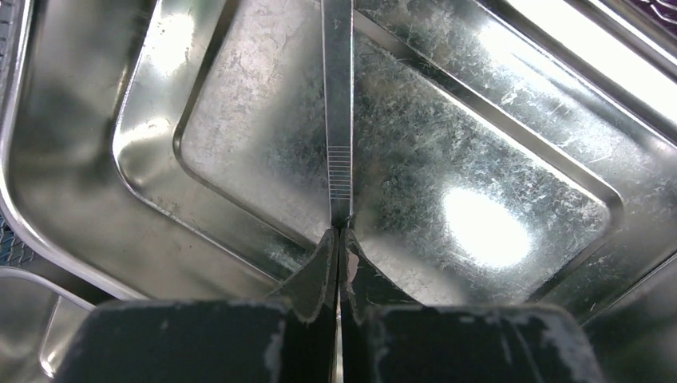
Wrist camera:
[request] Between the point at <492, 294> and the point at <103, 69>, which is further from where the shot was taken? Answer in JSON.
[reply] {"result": "point at <492, 294>"}
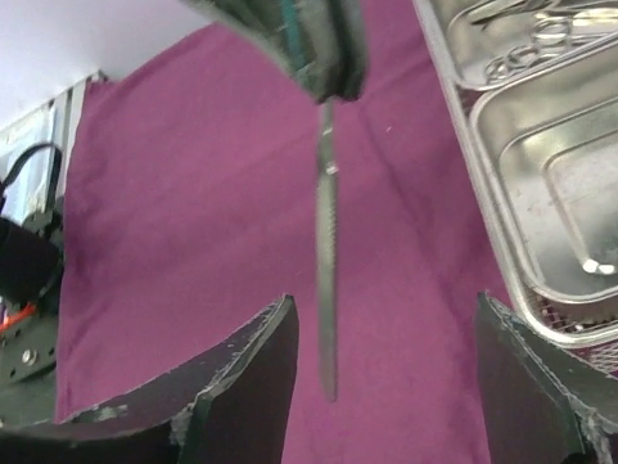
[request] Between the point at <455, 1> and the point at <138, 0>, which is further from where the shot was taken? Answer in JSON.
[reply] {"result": "point at <138, 0>"}
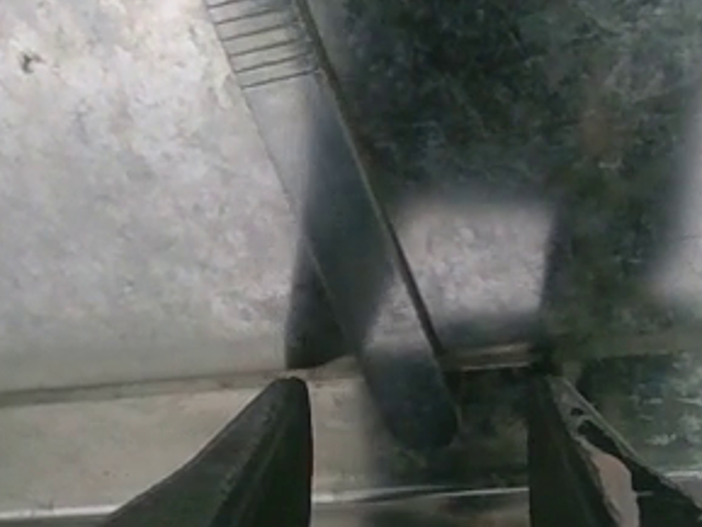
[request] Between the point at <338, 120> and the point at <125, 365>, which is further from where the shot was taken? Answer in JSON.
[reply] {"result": "point at <125, 365>"}
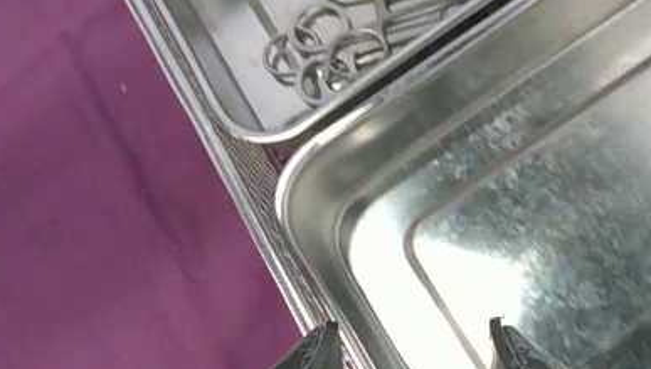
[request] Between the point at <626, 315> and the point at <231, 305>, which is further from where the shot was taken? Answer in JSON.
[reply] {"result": "point at <231, 305>"}
